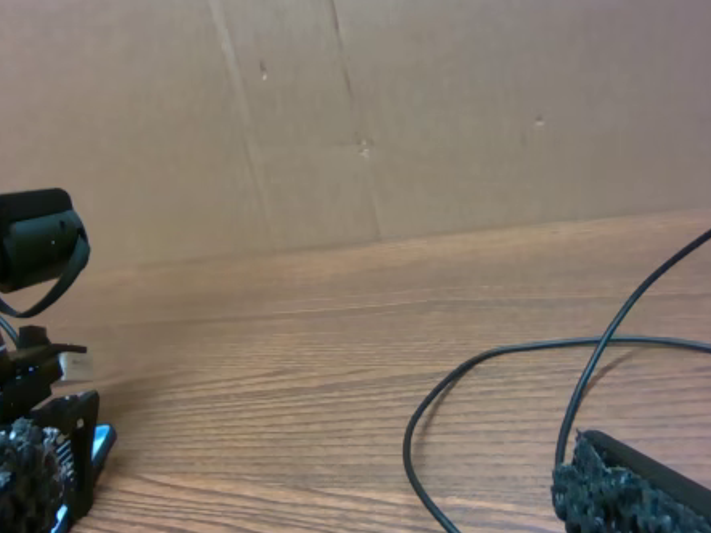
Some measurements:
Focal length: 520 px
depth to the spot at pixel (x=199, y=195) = 70.2cm
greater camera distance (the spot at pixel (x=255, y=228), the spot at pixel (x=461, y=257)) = the spot at pixel (x=255, y=228)
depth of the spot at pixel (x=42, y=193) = 36.2cm
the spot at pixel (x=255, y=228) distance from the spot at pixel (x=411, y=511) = 47.3cm
